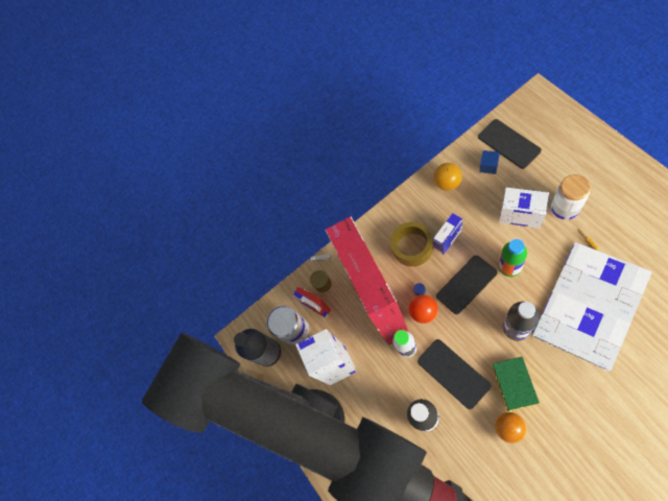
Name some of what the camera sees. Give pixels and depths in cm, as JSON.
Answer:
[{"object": "bottle", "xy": [520, 320], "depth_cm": 102.8}, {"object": "book", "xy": [592, 306], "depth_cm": 113.3}, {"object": "box", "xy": [524, 208], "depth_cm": 116.6}]

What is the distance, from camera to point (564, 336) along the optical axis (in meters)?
1.124

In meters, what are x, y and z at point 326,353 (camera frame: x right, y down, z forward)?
(-0.016, 0.207, 1.035)

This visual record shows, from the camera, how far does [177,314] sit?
2.164 m

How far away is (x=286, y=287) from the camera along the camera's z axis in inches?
51.89

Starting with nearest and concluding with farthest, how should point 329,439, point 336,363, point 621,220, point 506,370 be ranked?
point 329,439 < point 336,363 < point 506,370 < point 621,220

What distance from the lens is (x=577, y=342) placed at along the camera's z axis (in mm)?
1114

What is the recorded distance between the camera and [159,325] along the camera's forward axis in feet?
7.108

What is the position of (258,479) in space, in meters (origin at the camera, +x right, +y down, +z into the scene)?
(-0.276, 0.834, 1.868)

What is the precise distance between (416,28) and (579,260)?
1635mm

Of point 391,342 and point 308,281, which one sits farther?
point 308,281

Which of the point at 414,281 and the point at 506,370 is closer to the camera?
the point at 506,370

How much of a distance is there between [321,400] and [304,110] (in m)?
1.645

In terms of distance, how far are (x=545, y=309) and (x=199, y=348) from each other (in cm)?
78.2

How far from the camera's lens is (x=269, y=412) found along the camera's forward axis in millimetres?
727

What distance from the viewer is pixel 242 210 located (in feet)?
7.454

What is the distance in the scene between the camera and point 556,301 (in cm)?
115.3

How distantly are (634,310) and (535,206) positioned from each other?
301mm
